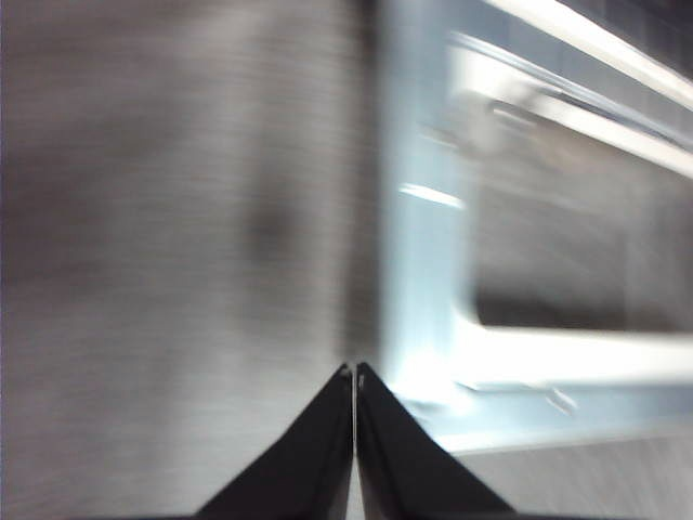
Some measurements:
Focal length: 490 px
distance camera to the spot at <138, 441>: 6.1 in
lens-to-spot at <276, 414> distance: 7.0 in
closer to camera (the spot at <547, 374> vs the spot at <641, 378>): the spot at <547, 374>
